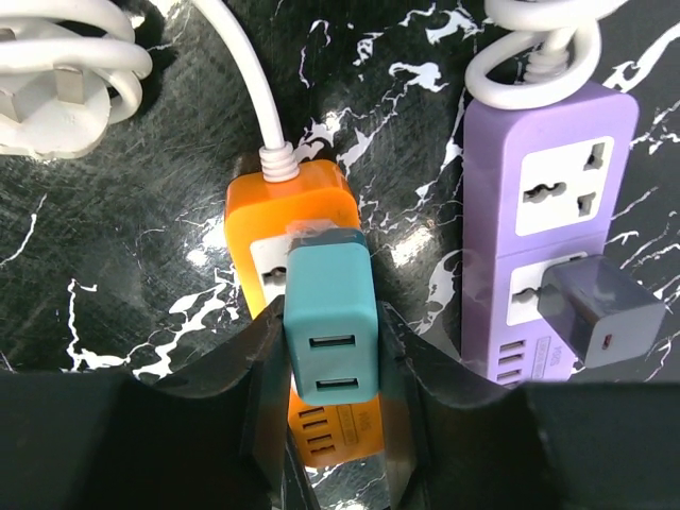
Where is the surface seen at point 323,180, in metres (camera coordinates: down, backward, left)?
(-0.028, -0.148, 0.006)

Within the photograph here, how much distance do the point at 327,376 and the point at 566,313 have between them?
102 millimetres

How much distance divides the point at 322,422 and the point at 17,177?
166 mm

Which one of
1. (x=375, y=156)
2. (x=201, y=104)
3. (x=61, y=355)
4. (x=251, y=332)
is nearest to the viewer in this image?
(x=251, y=332)

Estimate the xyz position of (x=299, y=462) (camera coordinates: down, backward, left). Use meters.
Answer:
(0.098, -0.197, 0.020)

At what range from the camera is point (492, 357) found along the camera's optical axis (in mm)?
200

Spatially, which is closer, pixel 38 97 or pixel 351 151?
pixel 38 97

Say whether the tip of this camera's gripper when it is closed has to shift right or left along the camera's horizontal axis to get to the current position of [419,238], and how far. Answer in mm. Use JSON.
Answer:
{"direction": "right", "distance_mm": 39}

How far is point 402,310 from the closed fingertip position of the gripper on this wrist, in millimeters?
77

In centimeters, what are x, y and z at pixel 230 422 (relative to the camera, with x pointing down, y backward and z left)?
(2.6, -6.6, 1.8)

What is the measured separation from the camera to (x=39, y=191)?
15.7 centimetres

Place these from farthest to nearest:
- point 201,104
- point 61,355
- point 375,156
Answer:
point 61,355 > point 375,156 > point 201,104

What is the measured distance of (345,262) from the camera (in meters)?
0.126

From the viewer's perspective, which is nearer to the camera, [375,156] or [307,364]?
[307,364]

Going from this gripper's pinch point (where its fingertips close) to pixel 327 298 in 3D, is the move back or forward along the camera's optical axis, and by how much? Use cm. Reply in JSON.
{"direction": "back", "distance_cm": 3.4}

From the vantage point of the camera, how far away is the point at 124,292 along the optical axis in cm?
18.5

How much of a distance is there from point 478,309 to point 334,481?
0.176m

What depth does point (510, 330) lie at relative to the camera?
19.0 cm

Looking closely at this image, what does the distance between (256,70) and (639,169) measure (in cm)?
18.3

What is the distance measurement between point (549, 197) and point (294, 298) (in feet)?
0.333

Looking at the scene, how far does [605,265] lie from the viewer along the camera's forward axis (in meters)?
0.165

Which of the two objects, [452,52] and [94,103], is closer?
[94,103]

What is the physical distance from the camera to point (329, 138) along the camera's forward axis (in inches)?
6.53

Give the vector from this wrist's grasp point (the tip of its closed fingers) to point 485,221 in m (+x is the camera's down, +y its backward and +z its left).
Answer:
(-0.034, -0.016, -0.059)

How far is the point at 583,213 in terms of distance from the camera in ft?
0.525

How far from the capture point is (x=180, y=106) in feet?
0.494

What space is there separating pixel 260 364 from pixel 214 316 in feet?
0.392
